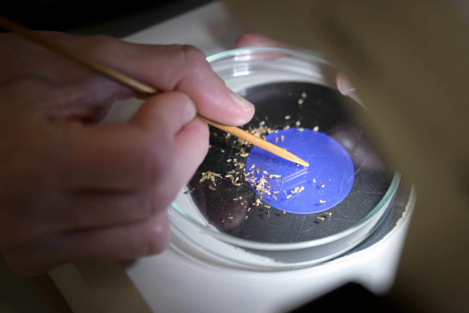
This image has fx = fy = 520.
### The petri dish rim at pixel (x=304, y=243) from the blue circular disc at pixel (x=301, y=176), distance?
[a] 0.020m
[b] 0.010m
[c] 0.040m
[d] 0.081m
[c] 0.040m

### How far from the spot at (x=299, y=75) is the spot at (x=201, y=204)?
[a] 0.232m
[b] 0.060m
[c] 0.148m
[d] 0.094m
[d] 0.094m

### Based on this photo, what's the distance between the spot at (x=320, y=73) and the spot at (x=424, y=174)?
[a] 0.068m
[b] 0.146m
[b] 0.146m

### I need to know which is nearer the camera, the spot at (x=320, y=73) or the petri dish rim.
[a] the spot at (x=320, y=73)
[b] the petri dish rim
[b] the petri dish rim

